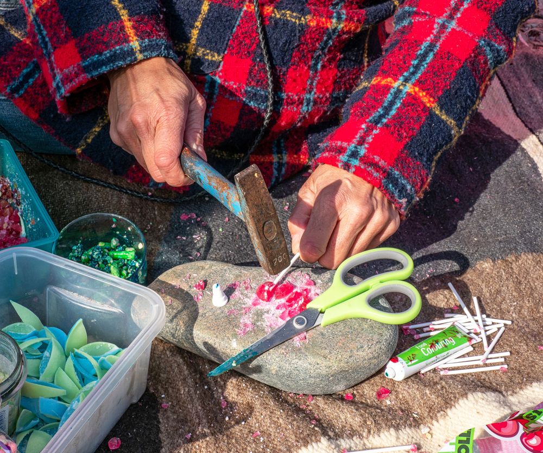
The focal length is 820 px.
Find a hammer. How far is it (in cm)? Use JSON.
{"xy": [244, 206], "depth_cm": 69.6}
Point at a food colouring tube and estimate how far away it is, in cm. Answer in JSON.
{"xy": [428, 352], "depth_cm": 81.2}
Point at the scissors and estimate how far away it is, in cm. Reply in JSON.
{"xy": [342, 303], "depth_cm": 78.2}
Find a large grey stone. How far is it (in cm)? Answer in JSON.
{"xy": [285, 361], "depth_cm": 77.5}
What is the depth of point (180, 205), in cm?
98.7
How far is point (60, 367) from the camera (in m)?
0.750
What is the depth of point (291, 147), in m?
0.996
